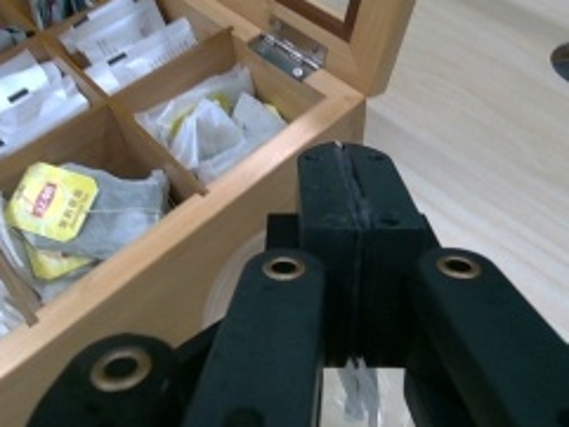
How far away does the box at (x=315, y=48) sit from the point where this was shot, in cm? Somewhere near 23.4 centimeters.
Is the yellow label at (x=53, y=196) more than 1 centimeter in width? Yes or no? Yes.
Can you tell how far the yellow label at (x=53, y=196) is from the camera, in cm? Close to 20.8 centimeters.
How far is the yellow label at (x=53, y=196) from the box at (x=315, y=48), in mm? 129 millimeters
